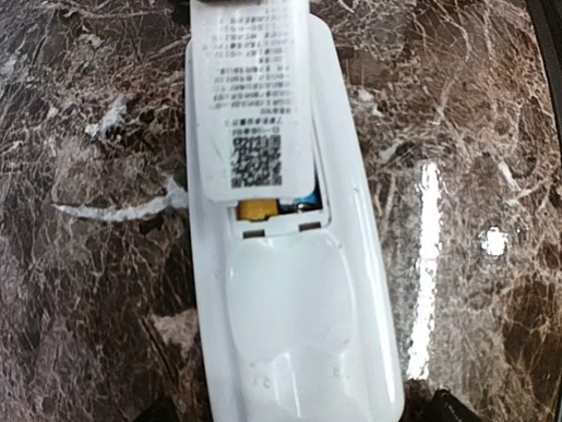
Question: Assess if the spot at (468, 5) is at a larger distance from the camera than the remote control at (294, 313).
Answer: Yes

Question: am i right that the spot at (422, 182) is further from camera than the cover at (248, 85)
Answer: Yes

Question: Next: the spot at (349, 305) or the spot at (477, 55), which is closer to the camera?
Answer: The spot at (349, 305)

